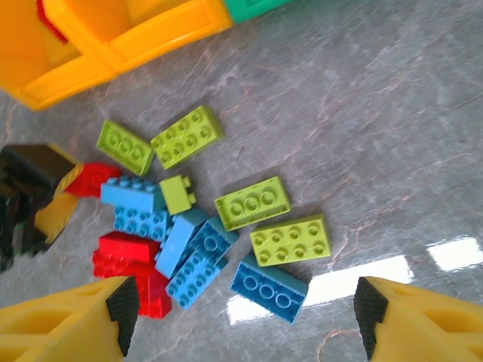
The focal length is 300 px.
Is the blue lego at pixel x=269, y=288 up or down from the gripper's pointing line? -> You'd move down.
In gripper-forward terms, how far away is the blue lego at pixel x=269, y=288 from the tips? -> 0.125 m or so.
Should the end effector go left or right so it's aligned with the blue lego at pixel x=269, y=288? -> It's right for the blue lego at pixel x=269, y=288.
